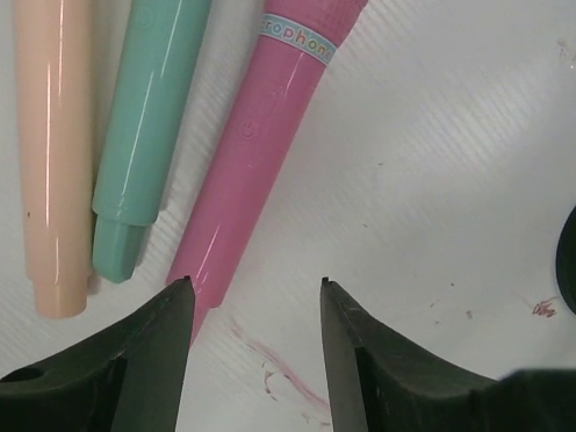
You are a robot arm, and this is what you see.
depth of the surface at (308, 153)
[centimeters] 24.7 centimeters
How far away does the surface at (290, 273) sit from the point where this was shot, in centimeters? 25.9 centimeters
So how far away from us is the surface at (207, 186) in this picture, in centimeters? 21.8 centimeters
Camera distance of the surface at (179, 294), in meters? 0.129 meters
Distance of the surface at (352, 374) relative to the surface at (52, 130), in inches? 6.9 inches
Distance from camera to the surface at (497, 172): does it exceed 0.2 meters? Yes
